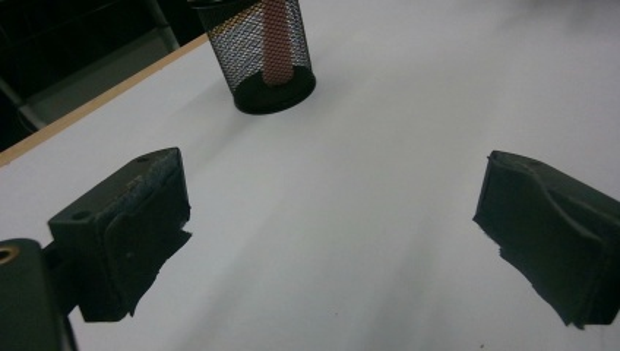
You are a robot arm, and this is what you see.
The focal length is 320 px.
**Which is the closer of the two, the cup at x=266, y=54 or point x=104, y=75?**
cup at x=266, y=54

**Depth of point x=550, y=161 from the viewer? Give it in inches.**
7.2

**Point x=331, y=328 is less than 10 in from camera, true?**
Yes

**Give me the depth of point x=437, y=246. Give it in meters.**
0.160

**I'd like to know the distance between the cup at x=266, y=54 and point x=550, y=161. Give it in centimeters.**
22.0

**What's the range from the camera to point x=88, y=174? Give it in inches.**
11.0

